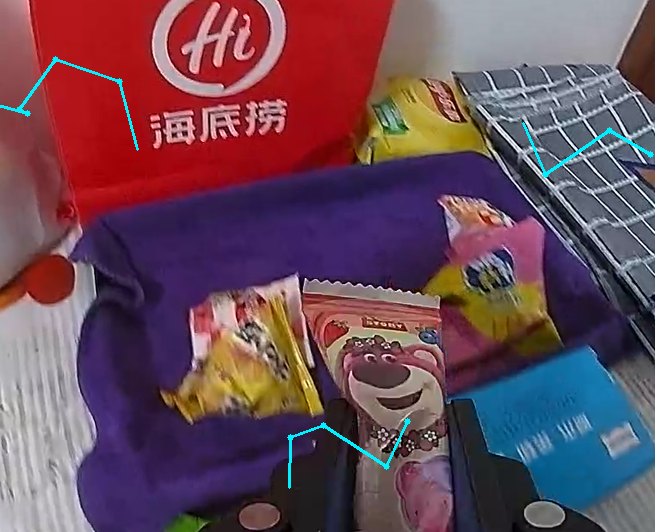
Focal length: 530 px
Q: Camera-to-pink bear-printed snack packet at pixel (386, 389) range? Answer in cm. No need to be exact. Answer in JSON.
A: {"value_cm": 11}
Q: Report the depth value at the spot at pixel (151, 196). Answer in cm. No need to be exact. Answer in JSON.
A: {"value_cm": 37}
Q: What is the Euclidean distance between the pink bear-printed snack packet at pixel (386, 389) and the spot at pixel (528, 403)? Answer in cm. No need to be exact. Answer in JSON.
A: {"value_cm": 18}
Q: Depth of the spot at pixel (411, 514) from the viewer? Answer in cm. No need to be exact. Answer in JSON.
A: {"value_cm": 9}
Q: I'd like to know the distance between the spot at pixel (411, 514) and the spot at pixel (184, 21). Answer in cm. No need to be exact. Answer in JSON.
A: {"value_cm": 29}
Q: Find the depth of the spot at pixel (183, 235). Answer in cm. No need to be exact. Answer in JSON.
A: {"value_cm": 38}
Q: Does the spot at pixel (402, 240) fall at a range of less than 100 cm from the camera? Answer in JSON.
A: {"value": true}
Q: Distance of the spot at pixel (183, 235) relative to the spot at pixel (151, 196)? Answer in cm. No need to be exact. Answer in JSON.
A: {"value_cm": 4}
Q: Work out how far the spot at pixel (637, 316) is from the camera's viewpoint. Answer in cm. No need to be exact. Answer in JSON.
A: {"value_cm": 36}
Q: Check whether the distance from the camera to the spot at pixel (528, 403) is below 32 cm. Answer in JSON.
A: {"value": true}
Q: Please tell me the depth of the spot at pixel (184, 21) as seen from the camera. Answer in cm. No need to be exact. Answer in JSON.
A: {"value_cm": 28}
